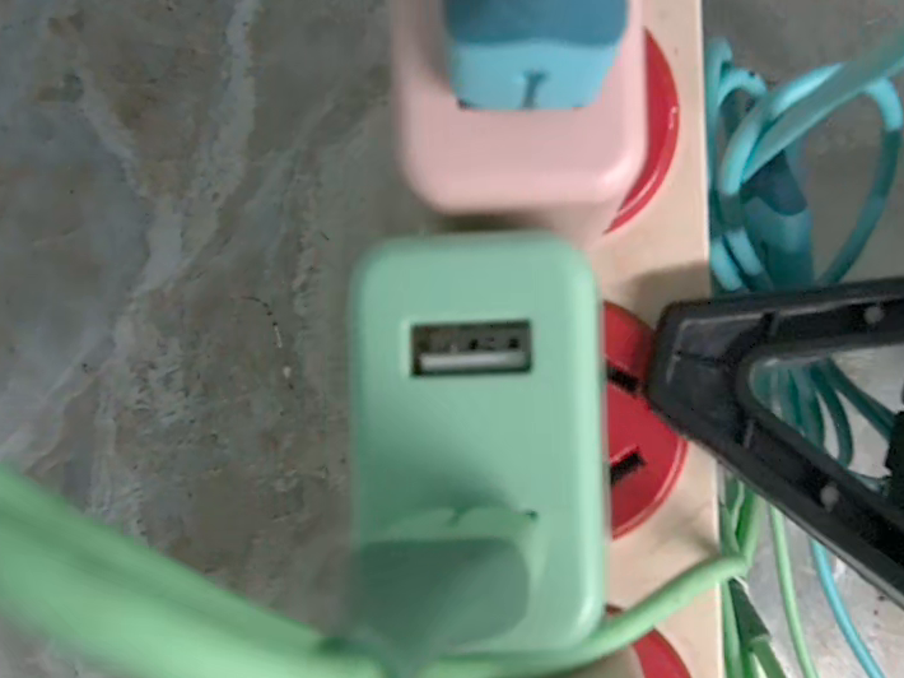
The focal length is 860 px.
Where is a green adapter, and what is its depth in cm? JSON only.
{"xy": [474, 312], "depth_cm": 9.3}
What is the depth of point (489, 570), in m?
0.088
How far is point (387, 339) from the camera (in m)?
0.093
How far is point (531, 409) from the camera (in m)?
0.094
